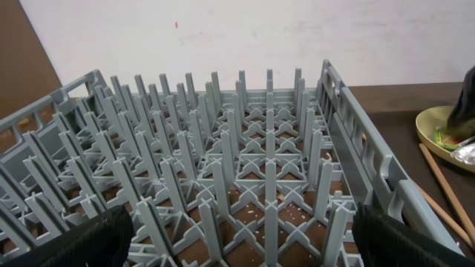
the wooden chopstick located at (454, 201) from gripper fingertips: 0.313m
